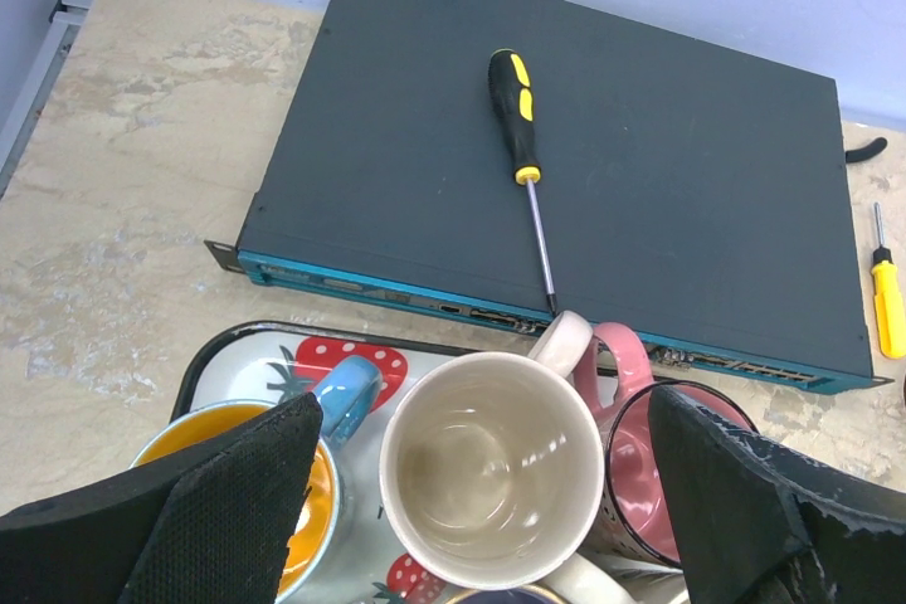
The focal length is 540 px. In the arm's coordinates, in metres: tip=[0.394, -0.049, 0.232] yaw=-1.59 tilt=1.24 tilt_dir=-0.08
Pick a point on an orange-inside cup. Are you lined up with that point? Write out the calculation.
Orange-inside cup: at (321, 510)
Going straight down, the gripper lands at: (435, 475)
Error right in the picture ~ -0.052 m
Error up in the picture ~ -0.025 m
Picture right, in the arm's axes = (cos(yaw), sin(yaw)) = (cos(-1.59), sin(-1.59)) = (-0.019, -1.000)
Picture up, in the arm's axes = (-sin(yaw), cos(yaw)) = (1.000, -0.019)
Move = error right * picture right + error up * picture up = -0.052 * (-0.019, -1.000) + (-0.025) * (1.000, -0.019) = (-0.024, 0.052) m
New position = tip + move = (0.394, -0.049) + (-0.024, 0.052) = (0.370, 0.003) m
Distance to move = sqrt((-0.024)**2 + 0.052**2) = 0.057 m
Lined up (within 0.02 m)? 0.057 >= 0.02, so no
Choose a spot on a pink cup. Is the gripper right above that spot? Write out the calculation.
Pink cup: at (632, 535)
Going straight down, the gripper lands at: (435, 475)
Error right in the picture ~ 0.079 m
Error up in the picture ~ -0.033 m
Picture right, in the arm's axes = (cos(yaw), sin(yaw)) = (cos(-1.59), sin(-1.59)) = (-0.019, -1.000)
Picture up, in the arm's axes = (-sin(yaw), cos(yaw)) = (1.000, -0.019)
Move = error right * picture right + error up * picture up = 0.079 * (-0.019, -1.000) + (-0.033) * (1.000, -0.019) = (-0.035, -0.078) m
New position = tip + move = (0.394, -0.049) + (-0.035, -0.078) = (0.359, -0.127) m
Distance to move = sqrt((-0.035)**2 + (-0.078)**2) = 0.085 m
Lined up (within 0.02 m)? 0.085 >= 0.02, so no
